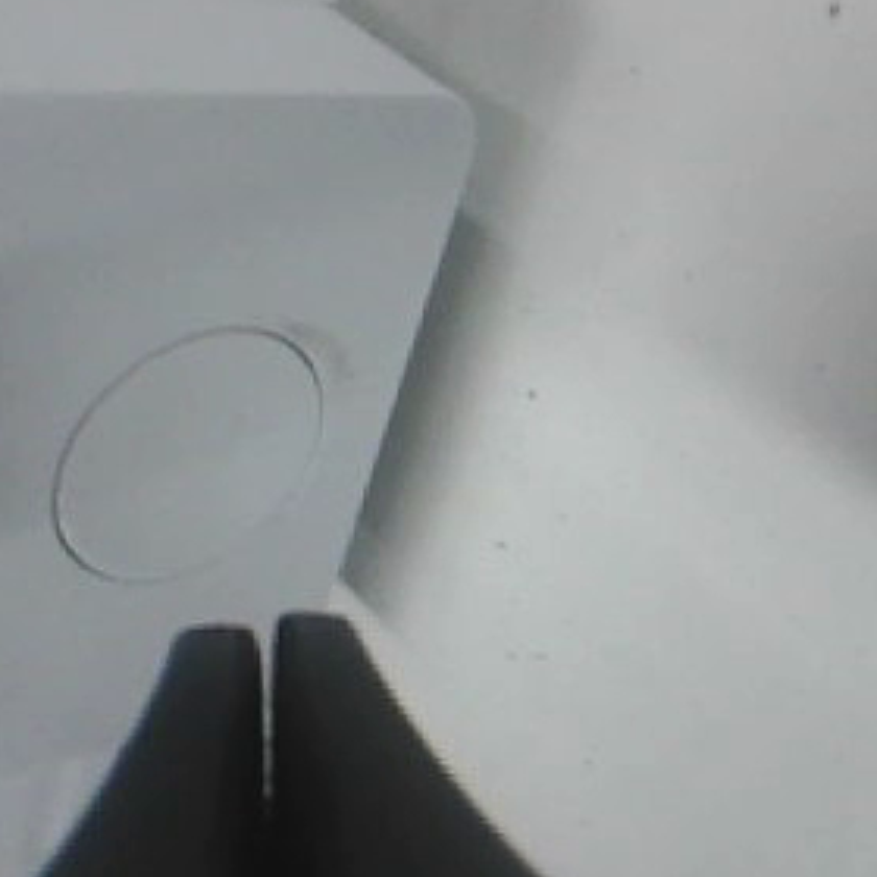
Q: The button: how wide?
A: 3.5cm
Q: Let me know the depth of the button.
A: 17.8cm
